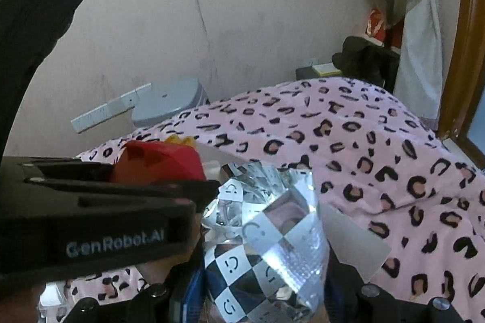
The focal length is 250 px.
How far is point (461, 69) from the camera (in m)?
0.812
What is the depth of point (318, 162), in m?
0.395
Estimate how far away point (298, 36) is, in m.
1.089
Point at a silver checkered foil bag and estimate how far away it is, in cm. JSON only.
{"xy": [266, 244], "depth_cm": 8.8}
